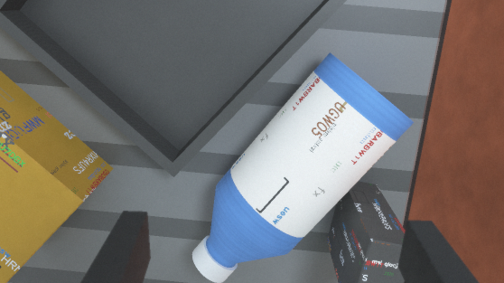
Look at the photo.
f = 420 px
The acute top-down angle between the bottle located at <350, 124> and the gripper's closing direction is 53 degrees.
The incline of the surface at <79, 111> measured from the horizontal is 0 degrees.
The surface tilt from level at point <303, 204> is 13 degrees.
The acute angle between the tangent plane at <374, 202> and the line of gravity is 0 degrees.
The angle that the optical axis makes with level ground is 71 degrees.
